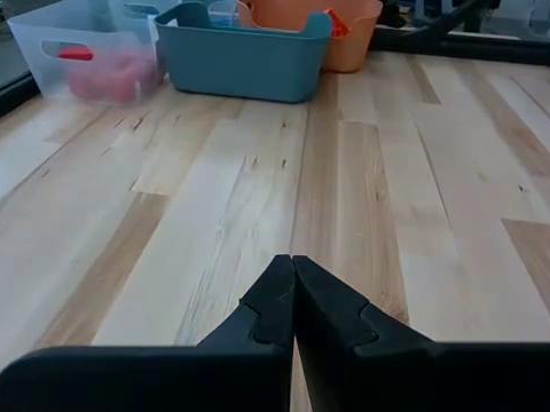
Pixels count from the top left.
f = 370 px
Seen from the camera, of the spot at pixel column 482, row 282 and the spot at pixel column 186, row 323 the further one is the spot at pixel column 482, row 282.
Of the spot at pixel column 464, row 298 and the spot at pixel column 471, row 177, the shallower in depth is the spot at pixel column 464, row 298.
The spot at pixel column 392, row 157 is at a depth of 326 millimetres.
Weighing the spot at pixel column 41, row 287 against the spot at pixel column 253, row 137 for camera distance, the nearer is the spot at pixel column 41, row 287.
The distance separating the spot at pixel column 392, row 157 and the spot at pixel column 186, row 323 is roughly 226 millimetres.
